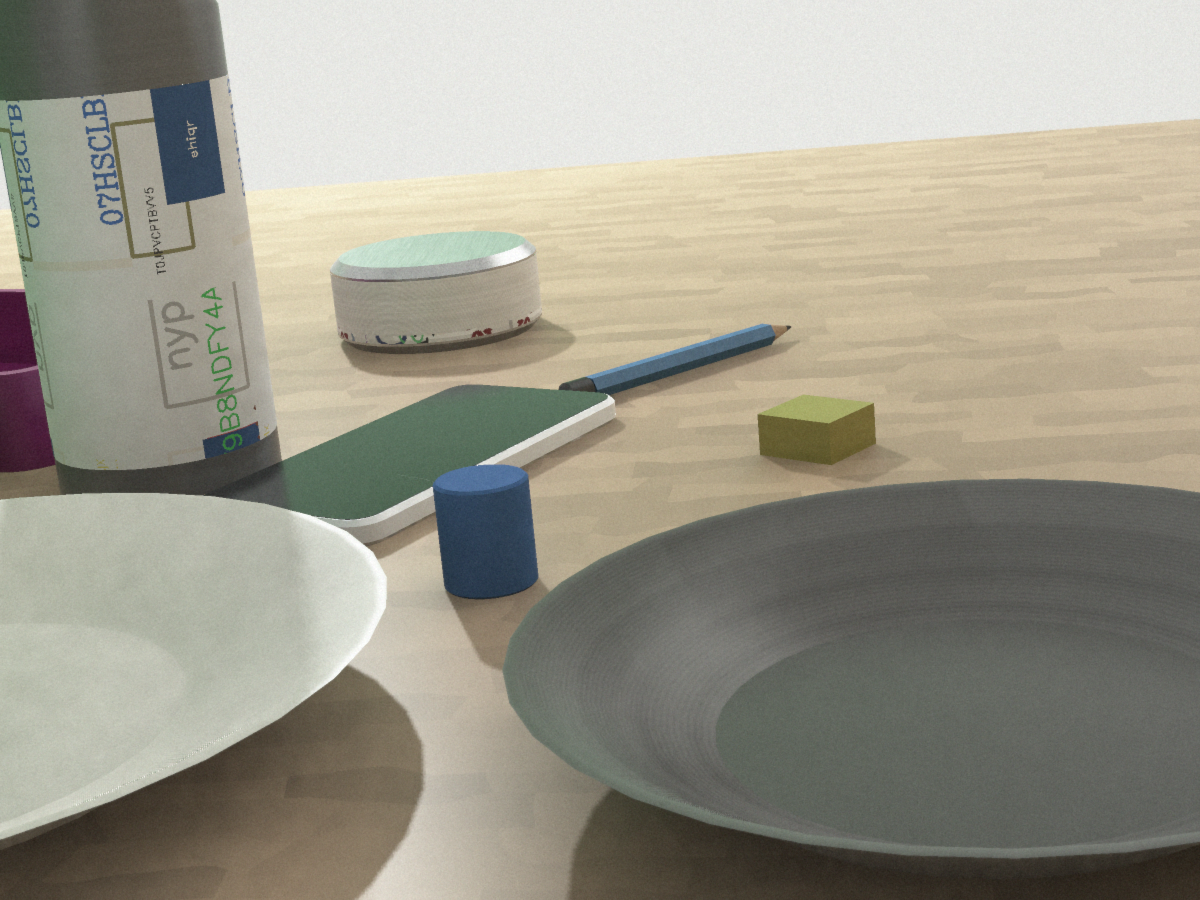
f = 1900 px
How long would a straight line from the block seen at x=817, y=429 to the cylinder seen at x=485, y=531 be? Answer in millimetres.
132
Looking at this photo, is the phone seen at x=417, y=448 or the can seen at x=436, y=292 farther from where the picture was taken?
can
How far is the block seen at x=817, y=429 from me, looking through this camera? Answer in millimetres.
562
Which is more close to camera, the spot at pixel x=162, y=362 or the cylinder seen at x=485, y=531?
cylinder seen at x=485, y=531
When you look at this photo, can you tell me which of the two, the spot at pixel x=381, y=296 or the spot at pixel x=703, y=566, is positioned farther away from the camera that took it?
spot at pixel x=381, y=296
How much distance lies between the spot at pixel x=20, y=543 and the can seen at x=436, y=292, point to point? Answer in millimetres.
270
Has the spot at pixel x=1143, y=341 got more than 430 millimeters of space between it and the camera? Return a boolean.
true
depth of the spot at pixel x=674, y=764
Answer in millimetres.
357
